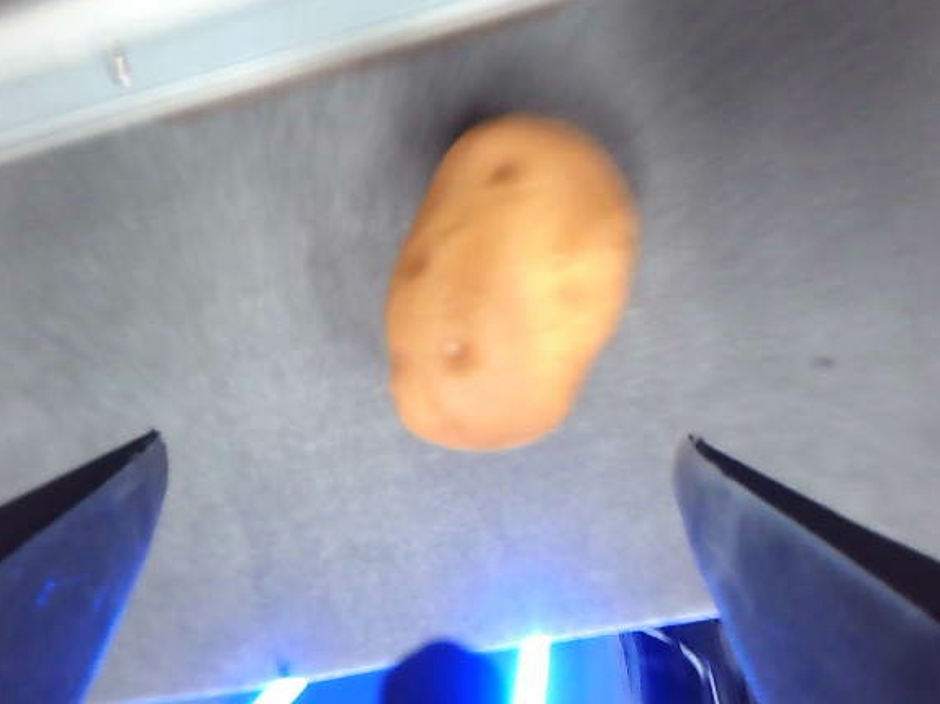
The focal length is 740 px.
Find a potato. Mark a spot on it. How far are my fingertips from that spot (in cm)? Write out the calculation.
Where the fingertips would meet: at (433, 451), depth ~ 13.4 cm
Potato: at (515, 280), depth ~ 19.1 cm
Forward = object depth - fingertip depth = 19.1 - 13.4 = 5.7 cm
Right of the fingertips ~ 2.1 cm
Down from the fingertips ~ -3.3 cm
Distance = sqrt(forward**2 + right**2 + down**2) = sqrt(5.7**2 + 2.1**2 + (-3.3)**2) = 6.9 cm
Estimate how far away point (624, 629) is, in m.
0.243
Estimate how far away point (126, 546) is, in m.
0.089
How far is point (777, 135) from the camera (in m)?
0.217
